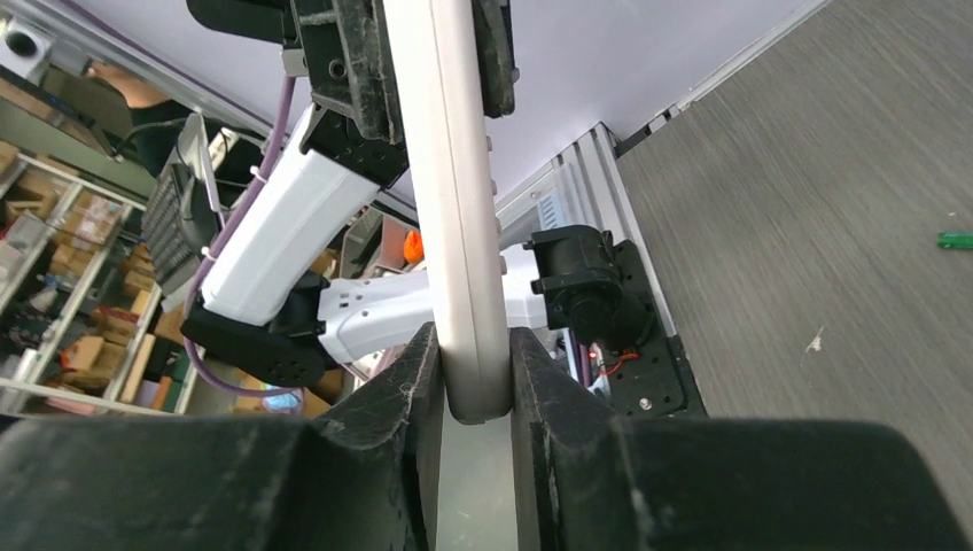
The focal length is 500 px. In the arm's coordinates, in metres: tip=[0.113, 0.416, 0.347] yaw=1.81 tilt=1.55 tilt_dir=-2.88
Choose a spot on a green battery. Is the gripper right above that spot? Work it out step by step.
Green battery: at (950, 240)
Going straight down, the gripper lands at: (833, 511)
Offset right in the image ≈ 0.137 m
Offset up in the image ≈ 0.151 m
Image right, in the arm's axes = (cos(yaw), sin(yaw)) = (cos(1.81), sin(1.81)) = (-0.237, 0.972)
Image up, in the arm's axes = (-sin(yaw), cos(yaw)) = (-0.972, -0.237)
Move = offset right × image right + offset up × image up = 0.137 × (-0.237, 0.972) + 0.151 × (-0.972, -0.237) = (-0.179, 0.097) m
Goal = tip + move = (0.113, 0.416) + (-0.179, 0.097) = (-0.066, 0.513) m
Distance to move = √((-0.179)² + 0.097²) = 0.204 m
Lined up (within 0.02 m)? 0.204 ≥ 0.02, so no
